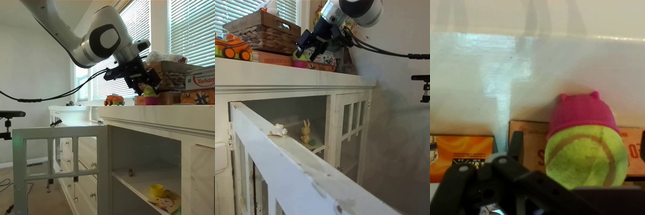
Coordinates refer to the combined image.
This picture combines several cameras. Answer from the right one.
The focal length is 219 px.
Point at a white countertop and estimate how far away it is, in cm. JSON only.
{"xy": [463, 104], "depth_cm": 19.2}
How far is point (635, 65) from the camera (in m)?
0.155
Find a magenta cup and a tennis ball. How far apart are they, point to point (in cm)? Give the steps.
Magenta cup: pixel (582, 110), depth ~ 16.3 cm
Tennis ball: pixel (586, 157), depth ~ 14.9 cm
Difference in the image plane ~ 3.2 cm
Depth difference = 16.3 - 14.9 = 1.4 cm
Distance = sqrt(difference in the image plane**2 + depth difference**2) = sqrt(3.2**2 + 1.4**2) = 3.5 cm
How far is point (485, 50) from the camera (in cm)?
13.7
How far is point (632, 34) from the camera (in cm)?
13.6
